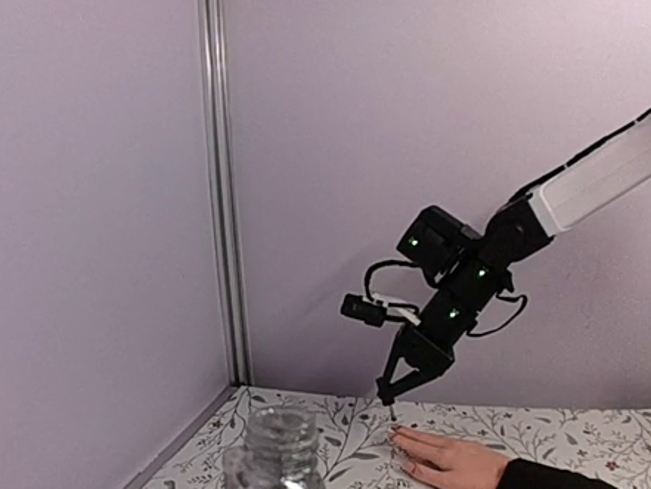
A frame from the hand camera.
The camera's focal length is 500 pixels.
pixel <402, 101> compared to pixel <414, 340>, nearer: Pixel <414, 340>
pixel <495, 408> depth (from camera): 69.1 centimeters
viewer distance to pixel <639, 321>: 67.6 centimeters
